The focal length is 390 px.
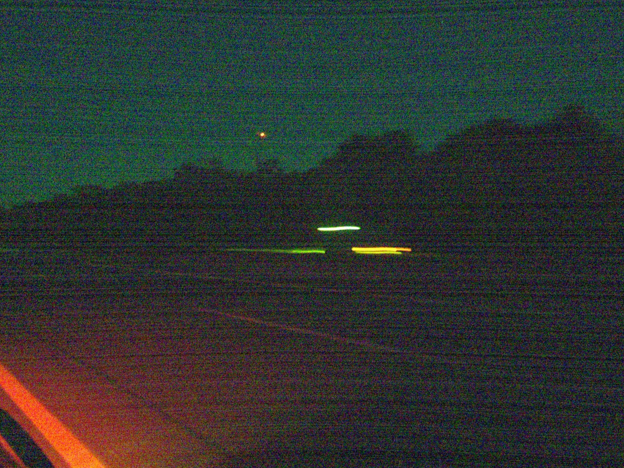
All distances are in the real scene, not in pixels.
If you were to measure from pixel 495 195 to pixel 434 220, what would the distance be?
25.5ft

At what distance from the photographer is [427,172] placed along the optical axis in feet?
171

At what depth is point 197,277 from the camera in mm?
13902

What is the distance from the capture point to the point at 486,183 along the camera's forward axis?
141 ft

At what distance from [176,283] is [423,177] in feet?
145

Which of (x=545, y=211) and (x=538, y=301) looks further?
(x=545, y=211)

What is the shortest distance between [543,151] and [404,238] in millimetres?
39712

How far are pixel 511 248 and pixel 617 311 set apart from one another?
78.8 feet

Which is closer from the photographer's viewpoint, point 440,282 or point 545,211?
point 440,282

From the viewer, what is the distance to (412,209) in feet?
173

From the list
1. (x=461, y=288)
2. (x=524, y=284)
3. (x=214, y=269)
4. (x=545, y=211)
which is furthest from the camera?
(x=545, y=211)

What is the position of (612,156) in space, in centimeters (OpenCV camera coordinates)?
(3637, -917, 4658)

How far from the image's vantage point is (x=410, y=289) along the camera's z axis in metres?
9.87

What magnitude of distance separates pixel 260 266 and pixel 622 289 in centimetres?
1035

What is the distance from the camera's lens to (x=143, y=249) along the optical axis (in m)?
20.7

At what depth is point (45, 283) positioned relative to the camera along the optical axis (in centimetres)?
1282

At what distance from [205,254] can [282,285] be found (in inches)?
263

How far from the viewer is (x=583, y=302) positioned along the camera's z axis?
24.4 ft

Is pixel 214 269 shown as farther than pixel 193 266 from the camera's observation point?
No

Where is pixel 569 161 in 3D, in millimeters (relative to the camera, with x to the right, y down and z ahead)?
(33755, -9214, 50549)

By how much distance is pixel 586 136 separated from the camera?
56.3 meters

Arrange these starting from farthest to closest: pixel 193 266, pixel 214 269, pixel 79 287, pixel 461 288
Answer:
pixel 193 266
pixel 214 269
pixel 79 287
pixel 461 288

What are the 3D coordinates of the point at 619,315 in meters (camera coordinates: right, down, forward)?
(5.29, 1.36, 6.61)
